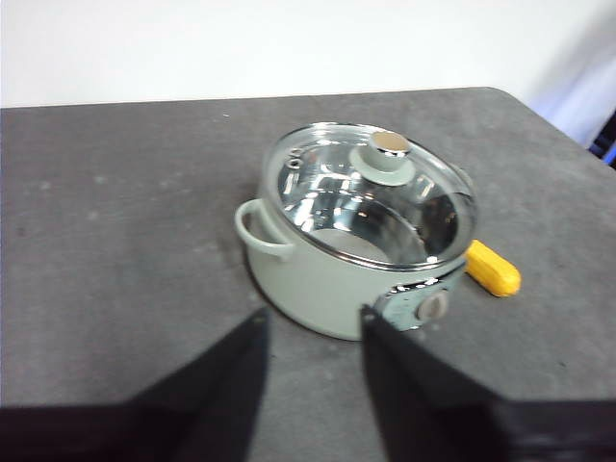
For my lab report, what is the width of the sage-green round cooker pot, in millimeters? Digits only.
215
